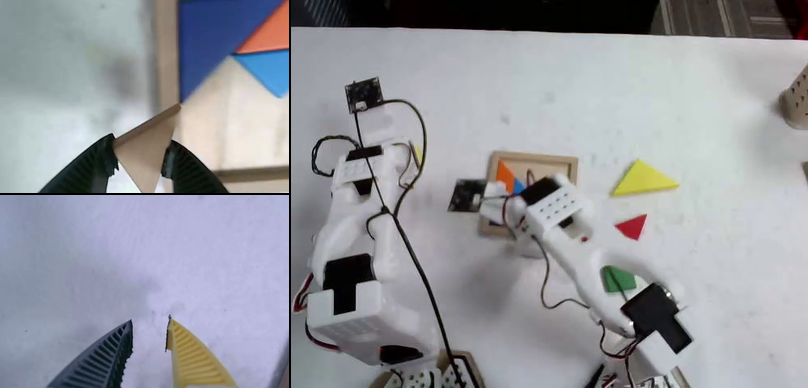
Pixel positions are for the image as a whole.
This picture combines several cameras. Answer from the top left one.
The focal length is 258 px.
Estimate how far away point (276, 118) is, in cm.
14.5
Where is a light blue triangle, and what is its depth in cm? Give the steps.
Pixel: (279, 68)
Opposite edges: (276, 50), (280, 96)
Span in pixels = √((280 − 276)² + (96 − 50)²) = 46 px
Actual span ≈ 2.4 cm
Distance = focal length × actual span ÷ span in pixels = 258 × 2.4 ÷ 46 = 13.5 cm
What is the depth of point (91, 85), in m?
0.133
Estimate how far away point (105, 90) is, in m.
0.135
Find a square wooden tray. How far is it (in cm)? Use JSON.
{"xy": [164, 45], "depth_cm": 12.2}
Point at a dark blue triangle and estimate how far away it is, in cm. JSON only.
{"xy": [216, 34], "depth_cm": 12.0}
